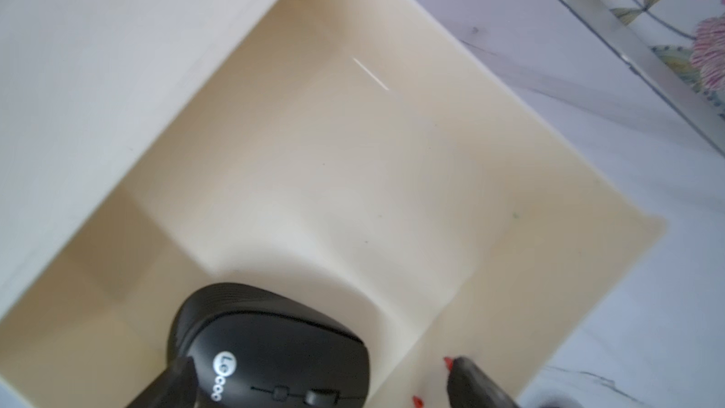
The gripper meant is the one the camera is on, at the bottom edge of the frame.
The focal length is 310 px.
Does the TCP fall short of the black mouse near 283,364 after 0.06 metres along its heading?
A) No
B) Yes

A) No

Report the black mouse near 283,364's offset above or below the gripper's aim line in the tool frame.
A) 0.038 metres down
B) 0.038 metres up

A) 0.038 metres down

